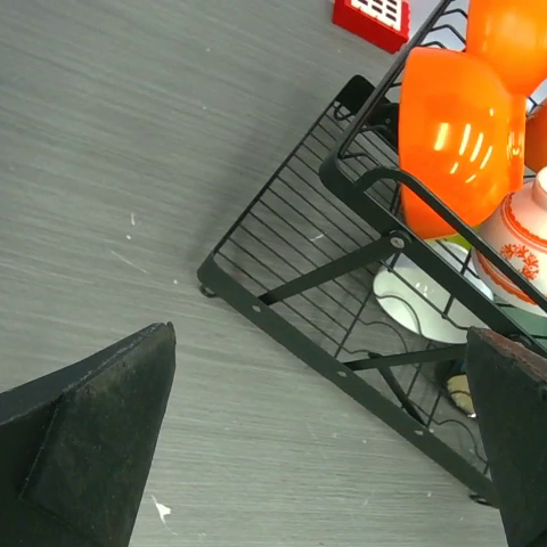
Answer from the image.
Q: Are my finger tips less than 200 mm off from the dish rack near <318, 233>? Return a boolean.
A: False
Q: Is the white bowl near <413, 296> left or right of the robot hand?
A: Right.
Q: Would the hand remain short of the white bowl near <413, 296> following a 150 mm forward move along its axis? Return a boolean.
A: True
